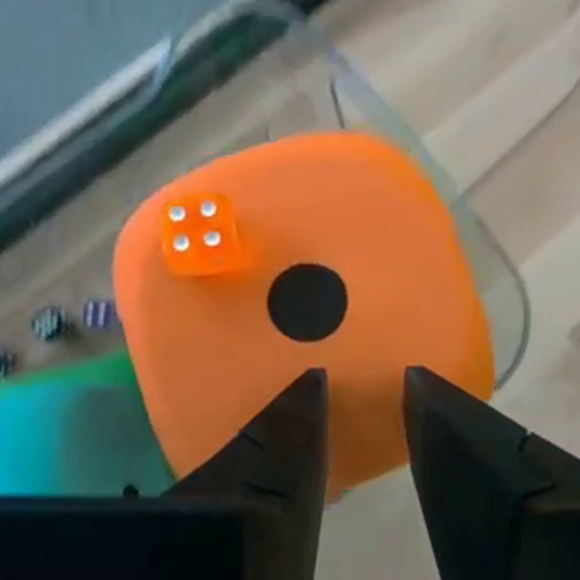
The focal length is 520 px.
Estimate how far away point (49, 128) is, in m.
0.280
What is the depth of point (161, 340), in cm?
11.3
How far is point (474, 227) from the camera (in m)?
0.284
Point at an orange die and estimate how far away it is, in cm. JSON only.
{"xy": [202, 236], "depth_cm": 10.7}
